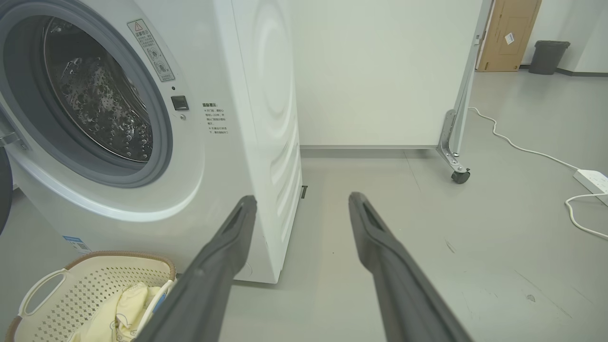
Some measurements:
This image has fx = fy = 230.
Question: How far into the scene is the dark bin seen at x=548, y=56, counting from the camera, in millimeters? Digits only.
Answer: 2248

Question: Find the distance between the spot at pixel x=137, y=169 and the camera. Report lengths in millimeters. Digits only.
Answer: 457

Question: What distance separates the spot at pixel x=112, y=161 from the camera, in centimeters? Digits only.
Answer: 47.4

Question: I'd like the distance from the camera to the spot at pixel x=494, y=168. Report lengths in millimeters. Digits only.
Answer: 954

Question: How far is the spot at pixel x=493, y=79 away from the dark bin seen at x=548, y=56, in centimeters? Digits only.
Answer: 75.5

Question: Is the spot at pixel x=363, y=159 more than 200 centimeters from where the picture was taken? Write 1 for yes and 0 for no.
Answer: 0

